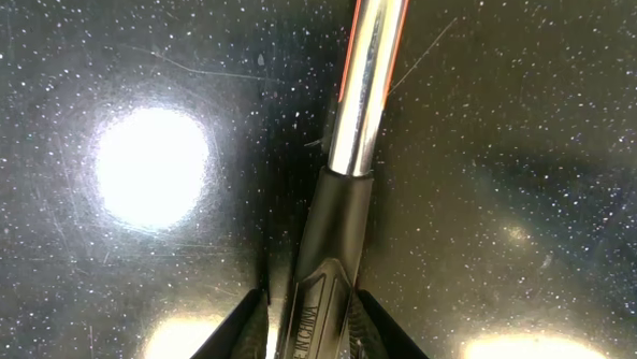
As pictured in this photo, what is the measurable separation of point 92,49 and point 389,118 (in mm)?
70

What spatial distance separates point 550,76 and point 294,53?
0.203 feet

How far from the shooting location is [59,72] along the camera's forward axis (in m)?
0.08

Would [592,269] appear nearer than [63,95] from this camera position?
No

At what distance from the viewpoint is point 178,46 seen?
7.9 centimetres

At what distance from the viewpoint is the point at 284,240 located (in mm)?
94

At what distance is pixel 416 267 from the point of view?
0.10 m

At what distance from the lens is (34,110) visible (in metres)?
0.08

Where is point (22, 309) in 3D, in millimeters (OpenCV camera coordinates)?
(-84, 37, 95)

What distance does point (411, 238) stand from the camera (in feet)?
0.32

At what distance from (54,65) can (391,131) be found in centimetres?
8.0

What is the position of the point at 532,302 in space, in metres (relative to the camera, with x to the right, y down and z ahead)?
(0.064, 0.037, 0.106)

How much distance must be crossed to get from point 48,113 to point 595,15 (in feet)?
0.43

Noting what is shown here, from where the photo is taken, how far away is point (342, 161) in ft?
0.28

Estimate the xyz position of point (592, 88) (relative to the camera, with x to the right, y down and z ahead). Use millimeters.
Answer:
(67, -22, 88)

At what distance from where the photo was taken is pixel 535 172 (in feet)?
0.31

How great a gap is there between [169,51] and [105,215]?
0.04m

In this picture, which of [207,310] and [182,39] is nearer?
[182,39]

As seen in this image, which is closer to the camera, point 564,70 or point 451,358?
point 564,70

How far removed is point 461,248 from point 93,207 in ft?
0.33

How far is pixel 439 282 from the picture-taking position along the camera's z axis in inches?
4.00
